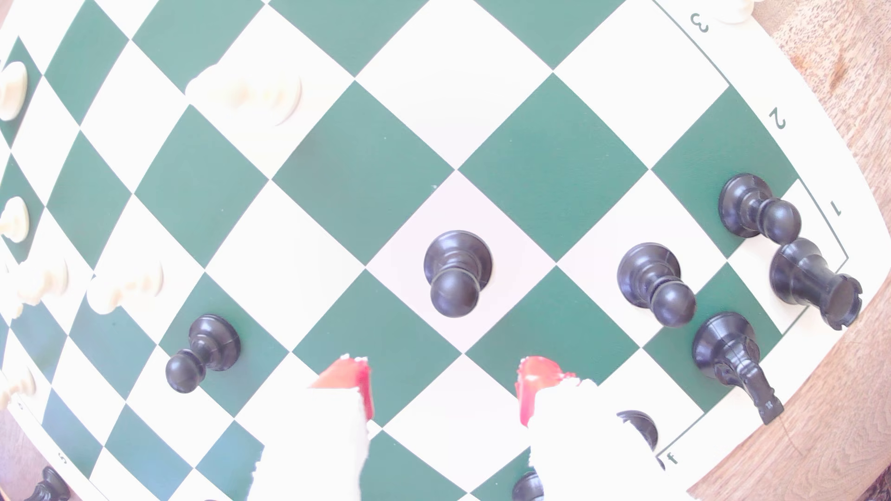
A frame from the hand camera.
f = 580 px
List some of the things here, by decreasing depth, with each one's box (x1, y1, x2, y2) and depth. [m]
- black chess pawn: [617, 410, 665, 470]; 0.166 m
- black chess pawn: [166, 314, 240, 393]; 0.158 m
- green and white chessboard: [0, 0, 891, 501]; 0.155 m
- black chess pawn: [692, 312, 784, 424]; 0.146 m
- black chess pawn: [617, 243, 696, 327]; 0.146 m
- white chess pawn: [14, 257, 68, 306]; 0.145 m
- black chess pawn: [424, 231, 492, 317]; 0.145 m
- black chess pawn: [769, 238, 862, 330]; 0.141 m
- black chess pawn: [718, 173, 801, 245]; 0.140 m
- white chess pawn: [87, 261, 163, 315]; 0.135 m
- white chess pawn: [186, 63, 302, 126]; 0.131 m

